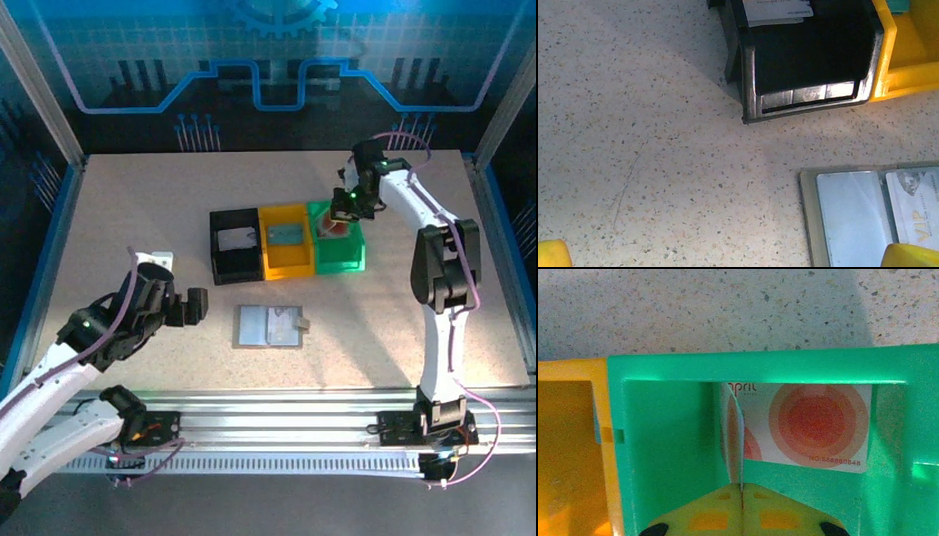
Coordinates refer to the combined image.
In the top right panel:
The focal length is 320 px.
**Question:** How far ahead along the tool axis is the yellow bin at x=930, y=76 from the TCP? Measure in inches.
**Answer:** 8.8 inches

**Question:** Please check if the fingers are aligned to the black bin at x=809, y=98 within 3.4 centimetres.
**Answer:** nope

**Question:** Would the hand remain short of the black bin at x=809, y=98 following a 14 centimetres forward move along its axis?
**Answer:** yep

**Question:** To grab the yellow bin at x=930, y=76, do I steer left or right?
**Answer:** right

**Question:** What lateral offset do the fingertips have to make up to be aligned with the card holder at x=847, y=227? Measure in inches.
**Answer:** 4.2 inches right

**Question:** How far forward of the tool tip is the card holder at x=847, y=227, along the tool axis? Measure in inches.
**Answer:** 5.7 inches

